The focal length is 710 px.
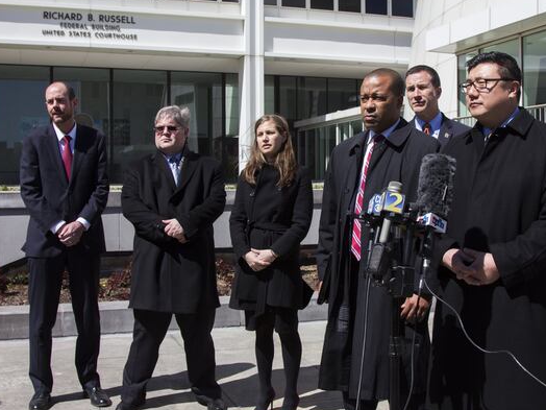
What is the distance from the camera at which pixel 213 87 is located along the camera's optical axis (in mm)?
30225

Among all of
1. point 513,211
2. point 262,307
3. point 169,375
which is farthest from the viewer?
point 169,375

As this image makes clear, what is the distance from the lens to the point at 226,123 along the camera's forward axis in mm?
30088

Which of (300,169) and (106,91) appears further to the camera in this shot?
(106,91)

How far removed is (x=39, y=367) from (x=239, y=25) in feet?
77.1

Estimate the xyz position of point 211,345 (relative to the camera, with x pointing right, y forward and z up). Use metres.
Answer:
(-0.47, 5.38, -1.06)

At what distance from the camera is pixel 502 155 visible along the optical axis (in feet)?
10.9

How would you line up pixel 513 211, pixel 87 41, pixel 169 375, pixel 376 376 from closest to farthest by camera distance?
pixel 513 211 < pixel 376 376 < pixel 169 375 < pixel 87 41

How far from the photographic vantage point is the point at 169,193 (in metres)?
5.25

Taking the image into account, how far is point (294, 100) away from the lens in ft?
102

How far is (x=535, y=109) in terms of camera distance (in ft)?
45.7

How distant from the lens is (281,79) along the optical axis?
3089cm

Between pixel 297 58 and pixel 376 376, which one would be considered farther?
pixel 297 58

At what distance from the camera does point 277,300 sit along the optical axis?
499cm

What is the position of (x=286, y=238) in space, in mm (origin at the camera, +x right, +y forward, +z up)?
(92, 5037, -235)

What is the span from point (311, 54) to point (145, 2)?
6639 millimetres

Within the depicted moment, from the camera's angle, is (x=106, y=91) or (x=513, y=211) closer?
(x=513, y=211)

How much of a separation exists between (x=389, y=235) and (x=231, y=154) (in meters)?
27.3

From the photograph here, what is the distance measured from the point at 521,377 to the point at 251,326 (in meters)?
2.34

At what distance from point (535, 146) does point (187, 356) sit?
3165 millimetres

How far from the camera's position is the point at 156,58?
27.5m

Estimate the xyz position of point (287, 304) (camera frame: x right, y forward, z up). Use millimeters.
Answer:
(99, 4994, -692)

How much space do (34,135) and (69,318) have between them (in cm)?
274
